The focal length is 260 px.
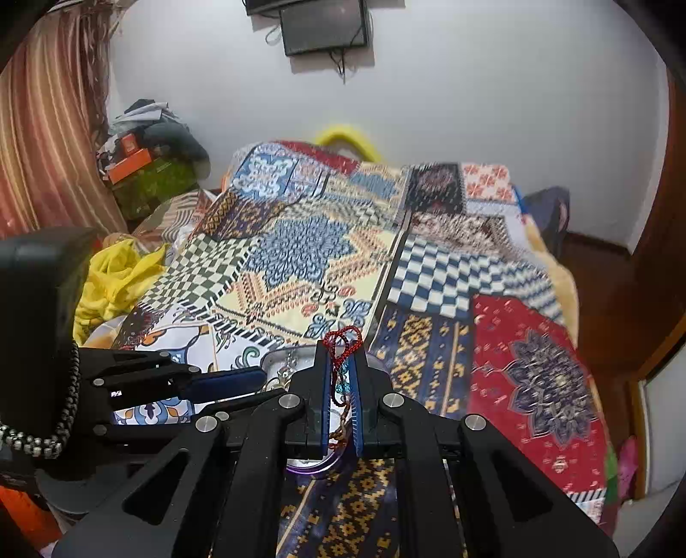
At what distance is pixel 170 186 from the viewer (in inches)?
51.73

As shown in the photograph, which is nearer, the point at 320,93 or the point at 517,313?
the point at 517,313

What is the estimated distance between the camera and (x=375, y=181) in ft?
2.02

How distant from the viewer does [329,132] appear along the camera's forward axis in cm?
118.0

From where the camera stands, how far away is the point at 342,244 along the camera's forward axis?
298 mm

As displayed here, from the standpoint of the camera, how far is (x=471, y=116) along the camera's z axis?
0.93m

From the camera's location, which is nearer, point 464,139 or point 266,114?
point 464,139

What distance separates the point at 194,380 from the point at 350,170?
62.0cm

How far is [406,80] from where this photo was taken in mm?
901

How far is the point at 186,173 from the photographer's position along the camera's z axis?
141.7cm

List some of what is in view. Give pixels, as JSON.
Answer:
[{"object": "dark screen", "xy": [326, 25]}, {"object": "red cord bracelet", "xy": [343, 339]}]

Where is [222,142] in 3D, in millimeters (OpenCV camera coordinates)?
(-678, -856, 1337)

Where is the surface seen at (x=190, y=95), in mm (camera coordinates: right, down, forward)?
(-868, -1140, 1120)

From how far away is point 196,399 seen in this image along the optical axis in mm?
126

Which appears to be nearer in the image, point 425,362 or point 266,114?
point 425,362

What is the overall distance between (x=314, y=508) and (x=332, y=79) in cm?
140.4

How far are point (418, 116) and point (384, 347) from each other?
1.20m

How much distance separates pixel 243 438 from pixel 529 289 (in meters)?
0.34
